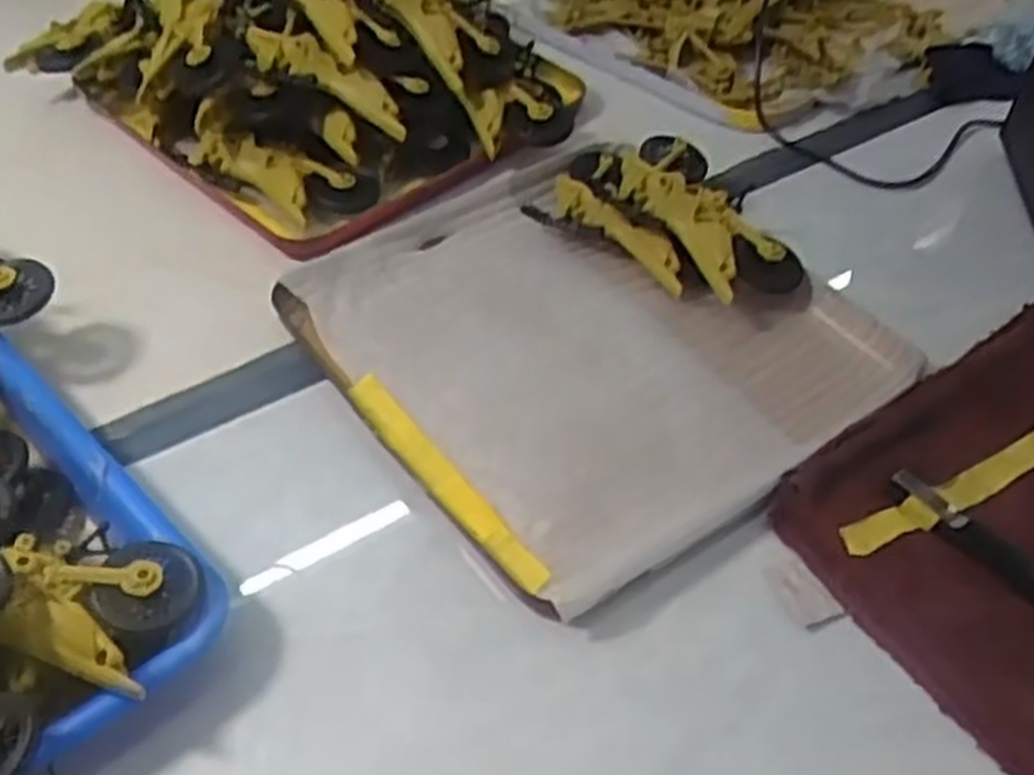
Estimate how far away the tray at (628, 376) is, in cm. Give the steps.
Opposite edges: (460, 192), (731, 524)
True size ≈ 21.3 cm
Size in pixels = sqrt((731 - 460)^2 + (524 - 192)^2) = 429 px
Focal length ≈ 980 px
Distance = focal length * true size / size in pixels = 980 * 21.3 / 429 = 48.7 cm
